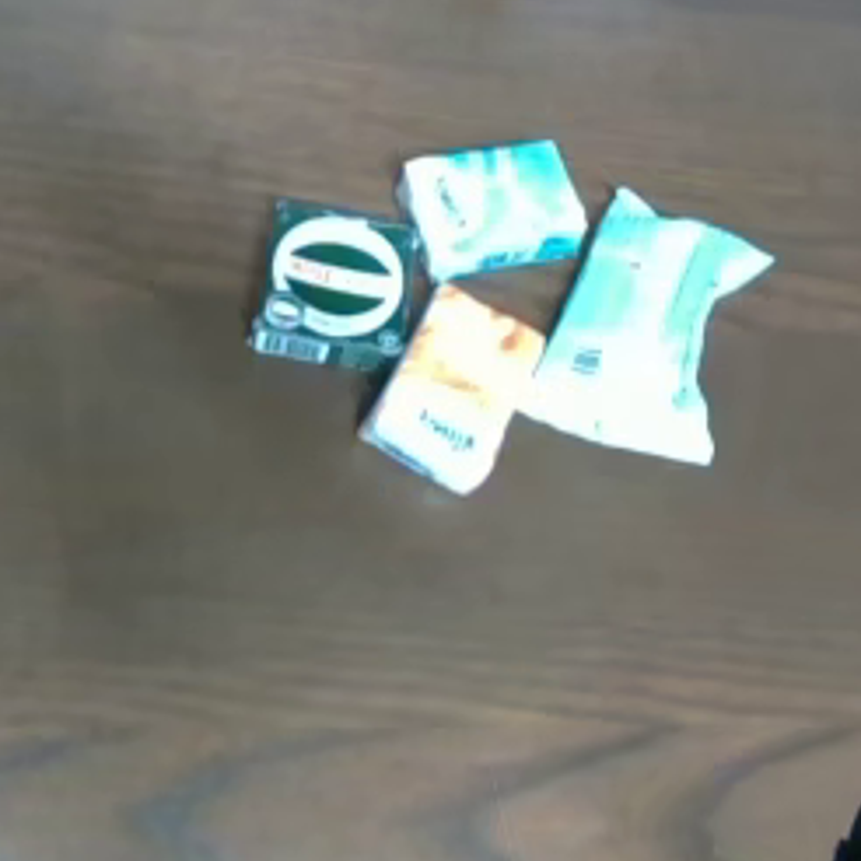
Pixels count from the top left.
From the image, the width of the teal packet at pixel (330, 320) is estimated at 5.9 cm.
